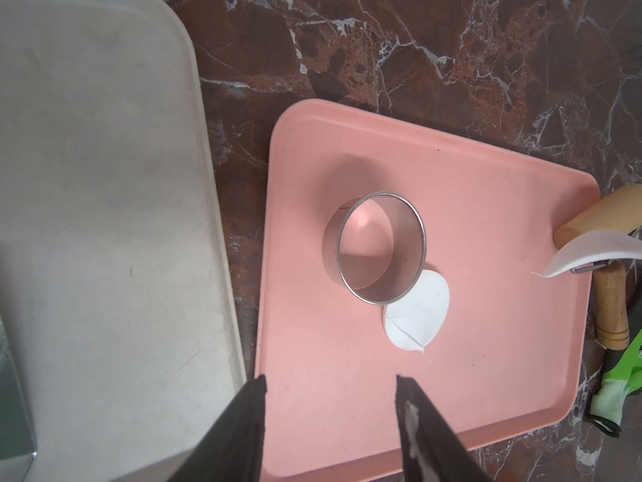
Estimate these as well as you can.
Is a small rightward camera yaw a good way to centre the wooden roller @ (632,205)? yes
To stop the wooden roller from being pushed sideways into the round white dumpling wrapper, which side of the wooden roller should a stopper go on, left or right, as the camera sees it? left
Would moving the gripper right in the camera's view bring it closer to the round white dumpling wrapper? yes
If y counts upward from the bottom of the image, does min(y of the wooden roller, y of the round white dumpling wrapper) equal the y of the wooden roller? no
Viewed upside down, would the wooden roller look higher in the photo than the round white dumpling wrapper? no
